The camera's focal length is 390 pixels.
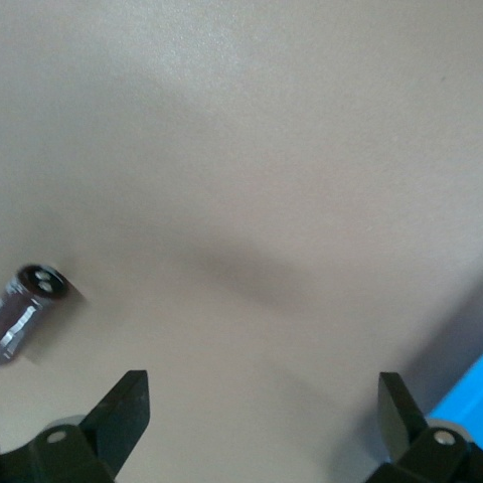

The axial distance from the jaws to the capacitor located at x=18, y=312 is six centimetres.
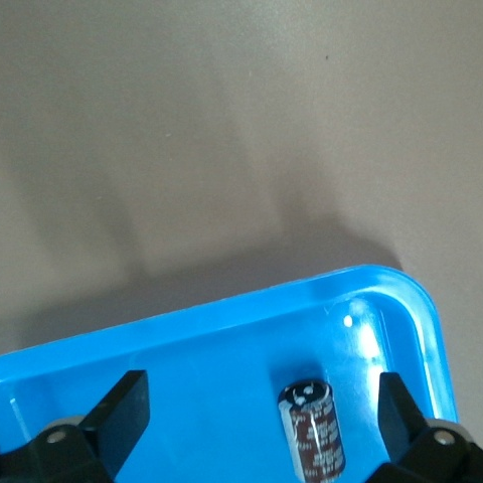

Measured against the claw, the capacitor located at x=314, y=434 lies right.
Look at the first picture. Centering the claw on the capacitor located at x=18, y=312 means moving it fifteen centimetres left and two centimetres up.
